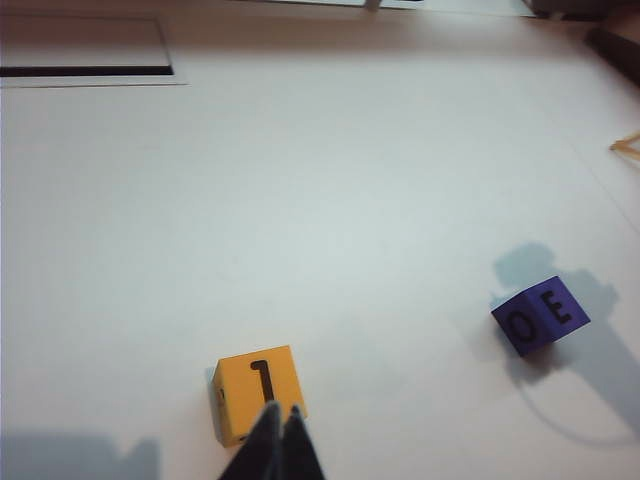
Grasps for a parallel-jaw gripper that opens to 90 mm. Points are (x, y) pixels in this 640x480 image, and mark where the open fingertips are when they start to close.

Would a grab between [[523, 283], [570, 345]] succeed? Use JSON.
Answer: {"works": true}

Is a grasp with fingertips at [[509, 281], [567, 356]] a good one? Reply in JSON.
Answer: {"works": true}

